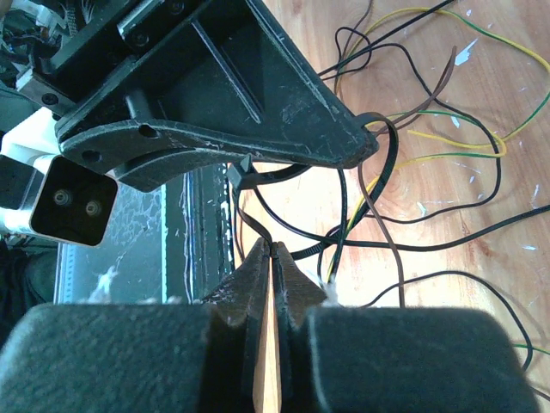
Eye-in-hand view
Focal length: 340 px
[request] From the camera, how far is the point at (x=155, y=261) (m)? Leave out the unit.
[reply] 0.426
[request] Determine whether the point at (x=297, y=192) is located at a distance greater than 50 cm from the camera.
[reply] Nope.
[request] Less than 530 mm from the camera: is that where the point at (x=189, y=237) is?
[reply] Yep.
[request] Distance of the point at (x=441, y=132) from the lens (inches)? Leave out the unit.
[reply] 8.2
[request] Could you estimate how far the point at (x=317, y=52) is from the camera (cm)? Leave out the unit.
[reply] 29.1
